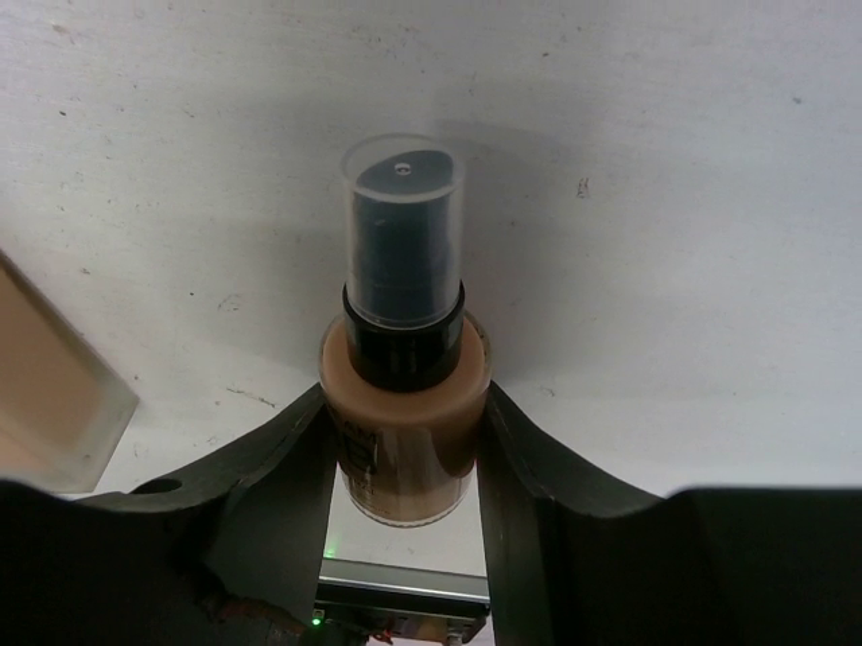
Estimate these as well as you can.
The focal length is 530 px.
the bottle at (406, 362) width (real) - 1.3 inches
